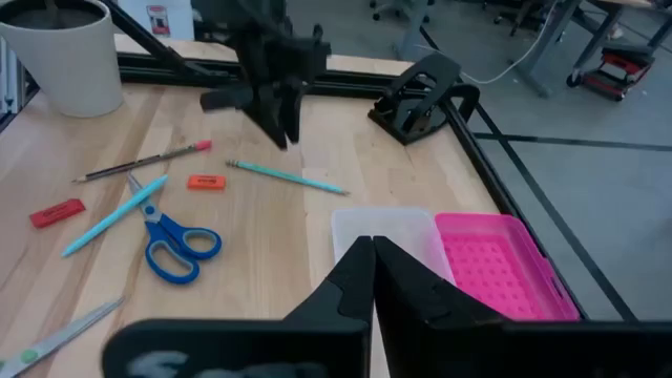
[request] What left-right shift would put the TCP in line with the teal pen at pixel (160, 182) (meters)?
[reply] left by 0.243
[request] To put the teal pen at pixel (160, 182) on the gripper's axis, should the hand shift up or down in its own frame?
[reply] down
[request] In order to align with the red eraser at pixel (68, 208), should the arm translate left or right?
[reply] left
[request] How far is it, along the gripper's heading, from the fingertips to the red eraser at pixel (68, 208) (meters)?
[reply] 0.268
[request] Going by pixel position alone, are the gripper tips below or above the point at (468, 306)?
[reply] above
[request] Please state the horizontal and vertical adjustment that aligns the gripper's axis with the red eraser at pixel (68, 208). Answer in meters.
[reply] left by 0.328 / down by 0.103
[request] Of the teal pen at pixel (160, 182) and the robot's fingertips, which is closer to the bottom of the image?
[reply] the robot's fingertips
